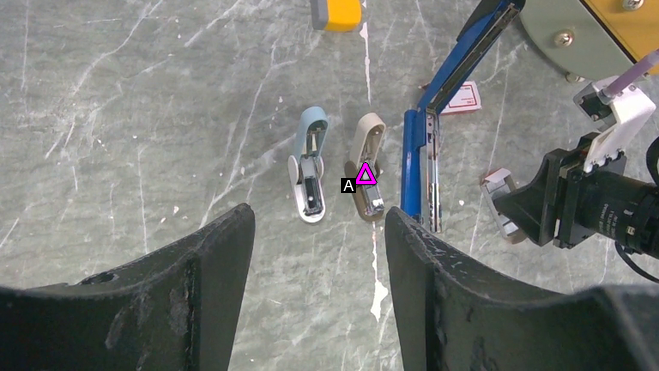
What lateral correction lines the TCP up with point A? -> Right 3.7 cm.
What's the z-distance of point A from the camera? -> Approximately 37.2 cm.
